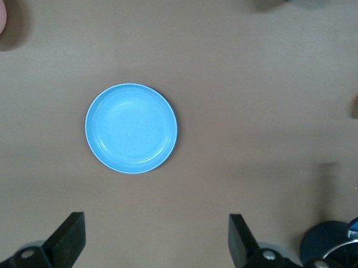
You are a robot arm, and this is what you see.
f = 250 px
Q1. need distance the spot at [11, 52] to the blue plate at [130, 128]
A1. 0.305 meters.

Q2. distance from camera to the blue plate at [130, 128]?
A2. 0.544 meters.

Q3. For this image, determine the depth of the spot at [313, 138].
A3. 0.552 meters.

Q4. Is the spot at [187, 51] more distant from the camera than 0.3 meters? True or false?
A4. True.

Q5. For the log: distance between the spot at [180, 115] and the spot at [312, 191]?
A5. 0.359 meters.

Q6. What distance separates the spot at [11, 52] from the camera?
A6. 0.516 meters.

